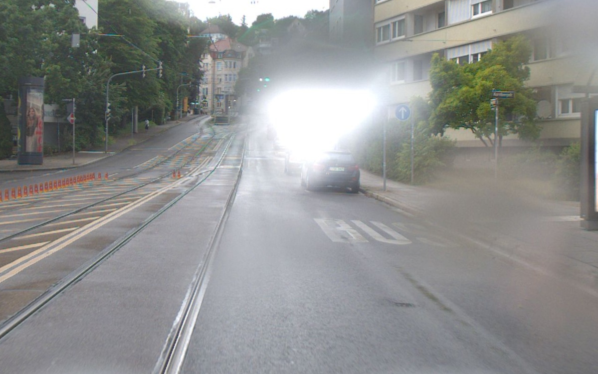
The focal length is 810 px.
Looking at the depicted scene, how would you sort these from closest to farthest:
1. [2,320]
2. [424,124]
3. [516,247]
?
1. [2,320]
2. [516,247]
3. [424,124]

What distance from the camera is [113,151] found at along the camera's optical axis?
59.9m

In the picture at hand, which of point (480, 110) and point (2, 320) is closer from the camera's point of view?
point (2, 320)

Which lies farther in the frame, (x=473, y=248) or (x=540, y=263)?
(x=473, y=248)

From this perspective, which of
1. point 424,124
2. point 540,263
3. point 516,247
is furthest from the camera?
point 424,124

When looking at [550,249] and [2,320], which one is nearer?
[2,320]

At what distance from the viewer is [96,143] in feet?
212

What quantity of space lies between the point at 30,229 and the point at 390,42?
42757mm

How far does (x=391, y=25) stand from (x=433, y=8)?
3488 millimetres

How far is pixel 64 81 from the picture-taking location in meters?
52.0

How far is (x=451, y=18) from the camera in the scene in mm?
47438

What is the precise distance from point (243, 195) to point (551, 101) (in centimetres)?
2192

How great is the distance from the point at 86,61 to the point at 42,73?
3.67 meters

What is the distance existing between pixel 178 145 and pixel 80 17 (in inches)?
581

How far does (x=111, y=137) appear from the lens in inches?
2759

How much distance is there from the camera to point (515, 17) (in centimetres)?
4178

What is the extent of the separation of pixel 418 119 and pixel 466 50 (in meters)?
9.22

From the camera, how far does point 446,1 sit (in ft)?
157

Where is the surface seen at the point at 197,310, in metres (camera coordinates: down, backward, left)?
(1.09, -7.55, 0.95)

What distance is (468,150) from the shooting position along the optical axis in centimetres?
4746

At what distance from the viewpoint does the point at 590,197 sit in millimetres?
14297

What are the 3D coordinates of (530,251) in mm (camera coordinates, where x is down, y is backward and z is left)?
(868, -11876, -3284)

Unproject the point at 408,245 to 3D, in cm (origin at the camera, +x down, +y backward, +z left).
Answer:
(85, -1266, -167)
